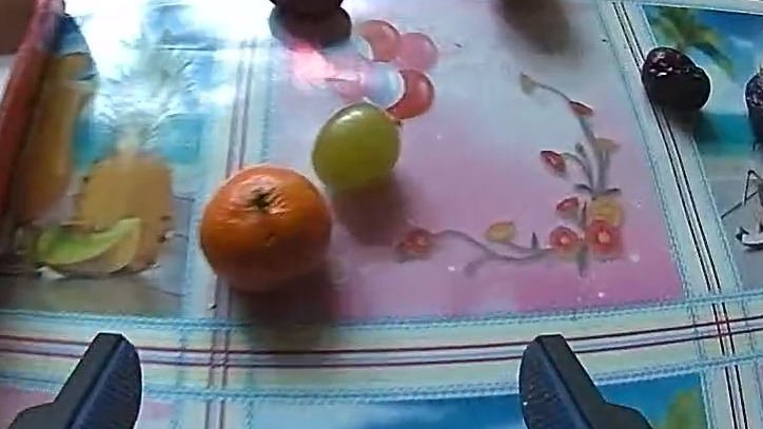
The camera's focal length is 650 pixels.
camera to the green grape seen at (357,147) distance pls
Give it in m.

Approximately 0.178m.

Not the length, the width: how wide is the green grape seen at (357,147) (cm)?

Maybe 2.4cm.

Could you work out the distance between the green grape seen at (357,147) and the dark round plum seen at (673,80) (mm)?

That's roughly 113mm.

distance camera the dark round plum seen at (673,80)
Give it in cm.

I'd estimate 19.7cm.

